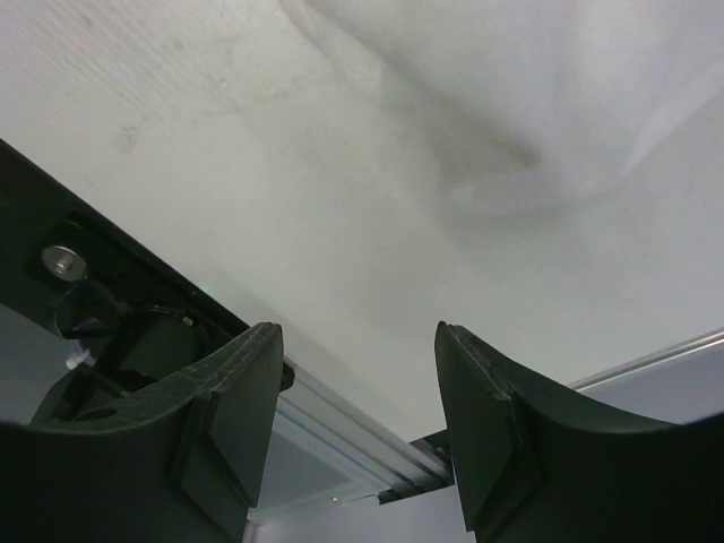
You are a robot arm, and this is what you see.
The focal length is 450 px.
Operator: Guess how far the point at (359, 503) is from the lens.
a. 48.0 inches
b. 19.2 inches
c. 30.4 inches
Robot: b
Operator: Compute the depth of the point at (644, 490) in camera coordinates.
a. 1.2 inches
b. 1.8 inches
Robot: b
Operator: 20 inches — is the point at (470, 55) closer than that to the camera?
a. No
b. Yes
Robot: b
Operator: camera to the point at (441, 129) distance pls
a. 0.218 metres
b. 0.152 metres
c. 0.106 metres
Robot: a
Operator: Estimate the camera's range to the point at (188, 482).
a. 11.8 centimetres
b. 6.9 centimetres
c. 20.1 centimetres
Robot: b
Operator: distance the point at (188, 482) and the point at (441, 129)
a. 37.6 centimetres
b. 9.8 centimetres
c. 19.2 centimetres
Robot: c
